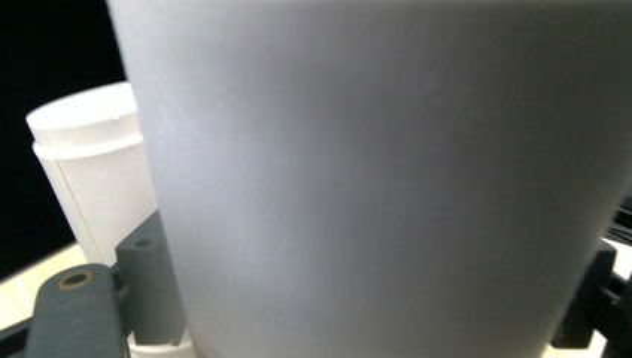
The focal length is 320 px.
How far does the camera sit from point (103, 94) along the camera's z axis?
0.144 m

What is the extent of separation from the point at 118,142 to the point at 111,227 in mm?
35

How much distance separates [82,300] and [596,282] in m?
0.102

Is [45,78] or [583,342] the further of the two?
[45,78]

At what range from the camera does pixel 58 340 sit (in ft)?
0.170

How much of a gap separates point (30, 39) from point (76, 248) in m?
0.578

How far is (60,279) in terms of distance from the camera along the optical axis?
0.213 ft

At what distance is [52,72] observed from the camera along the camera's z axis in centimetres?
74.5

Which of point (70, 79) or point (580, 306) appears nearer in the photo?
point (580, 306)

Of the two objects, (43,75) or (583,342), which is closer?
(583,342)

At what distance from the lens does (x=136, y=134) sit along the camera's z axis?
0.380 feet

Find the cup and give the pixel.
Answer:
[388, 179]

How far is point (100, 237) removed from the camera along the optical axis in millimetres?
126

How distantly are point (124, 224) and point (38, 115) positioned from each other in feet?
0.170

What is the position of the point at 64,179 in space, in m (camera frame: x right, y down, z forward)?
(-0.090, 0.000, 0.116)

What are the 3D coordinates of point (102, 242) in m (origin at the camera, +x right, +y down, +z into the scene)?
(-0.084, 0.025, 0.127)

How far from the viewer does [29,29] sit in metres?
0.716

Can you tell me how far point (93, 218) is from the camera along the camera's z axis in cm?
12.2
